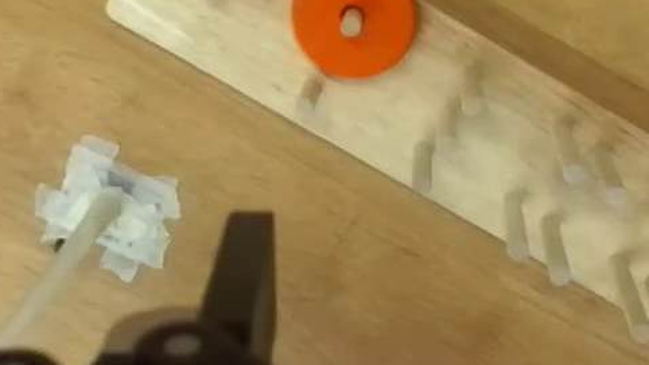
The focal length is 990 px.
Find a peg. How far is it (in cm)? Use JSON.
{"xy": [352, 23], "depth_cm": 28.5}
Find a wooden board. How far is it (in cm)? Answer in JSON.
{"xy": [366, 120], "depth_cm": 31.1}
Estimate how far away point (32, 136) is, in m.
0.331
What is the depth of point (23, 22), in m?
0.318
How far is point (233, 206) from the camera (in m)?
0.334
